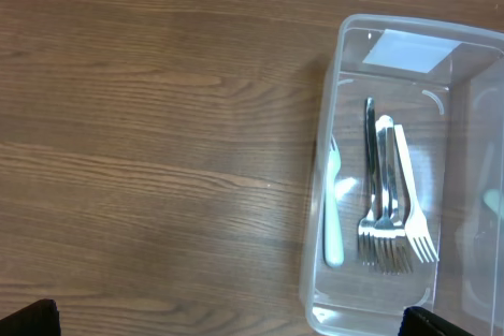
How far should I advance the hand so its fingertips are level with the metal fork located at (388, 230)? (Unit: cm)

~28.0 cm

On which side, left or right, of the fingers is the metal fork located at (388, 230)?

right

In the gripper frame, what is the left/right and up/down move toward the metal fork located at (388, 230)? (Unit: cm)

18.5 cm to the right / 14.6 cm down

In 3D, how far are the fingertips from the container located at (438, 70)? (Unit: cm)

~44.1 cm

